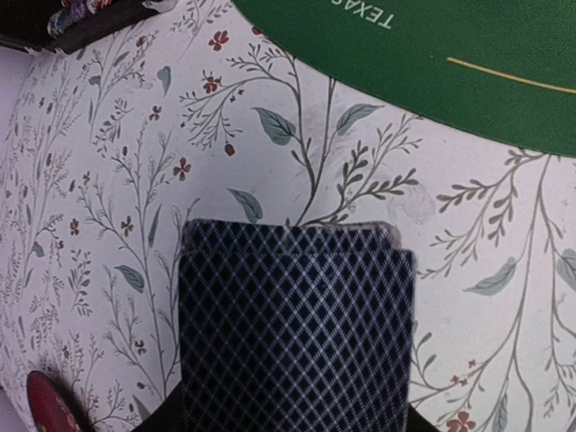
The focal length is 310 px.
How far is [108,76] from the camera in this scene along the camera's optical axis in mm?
232

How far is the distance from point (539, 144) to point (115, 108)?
290mm

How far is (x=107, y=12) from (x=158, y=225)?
0.677 feet

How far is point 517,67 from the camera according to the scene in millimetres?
114

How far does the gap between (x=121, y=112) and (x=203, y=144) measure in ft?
0.322

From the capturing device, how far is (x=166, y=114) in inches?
7.66

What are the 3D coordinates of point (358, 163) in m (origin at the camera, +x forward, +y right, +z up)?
(0.144, 0.035, 0.023)

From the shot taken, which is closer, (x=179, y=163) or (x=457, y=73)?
(x=457, y=73)

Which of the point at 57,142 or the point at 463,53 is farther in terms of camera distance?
the point at 57,142

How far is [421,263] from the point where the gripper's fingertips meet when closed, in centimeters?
7.6

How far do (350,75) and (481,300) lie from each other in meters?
0.128

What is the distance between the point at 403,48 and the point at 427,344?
148 mm

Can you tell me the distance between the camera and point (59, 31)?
0.241 m

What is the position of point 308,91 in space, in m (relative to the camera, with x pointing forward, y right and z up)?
(0.157, 0.012, 0.065)

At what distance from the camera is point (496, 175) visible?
119 millimetres

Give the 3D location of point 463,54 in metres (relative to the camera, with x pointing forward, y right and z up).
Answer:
(0.125, 0.091, 0.081)

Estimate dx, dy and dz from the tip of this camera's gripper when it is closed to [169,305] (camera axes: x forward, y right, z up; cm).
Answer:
(8.5, -7.4, -0.7)

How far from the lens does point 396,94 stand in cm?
13.8

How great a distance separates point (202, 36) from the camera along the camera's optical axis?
191 millimetres

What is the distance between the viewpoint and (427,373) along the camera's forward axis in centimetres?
12.2

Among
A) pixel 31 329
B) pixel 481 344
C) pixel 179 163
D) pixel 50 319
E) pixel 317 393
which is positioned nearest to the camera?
pixel 317 393

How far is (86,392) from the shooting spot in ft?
0.698

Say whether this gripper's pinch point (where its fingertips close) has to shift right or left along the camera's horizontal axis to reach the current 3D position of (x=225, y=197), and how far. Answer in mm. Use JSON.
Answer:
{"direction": "left", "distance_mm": 34}

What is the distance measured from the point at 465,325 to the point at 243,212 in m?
0.126

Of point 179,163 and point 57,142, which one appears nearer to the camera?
point 179,163

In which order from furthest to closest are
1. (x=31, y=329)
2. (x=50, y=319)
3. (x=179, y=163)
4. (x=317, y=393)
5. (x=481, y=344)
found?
(x=31, y=329), (x=50, y=319), (x=179, y=163), (x=481, y=344), (x=317, y=393)

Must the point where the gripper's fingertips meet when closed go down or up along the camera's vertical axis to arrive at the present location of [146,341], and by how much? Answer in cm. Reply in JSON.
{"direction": "down", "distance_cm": 3.8}
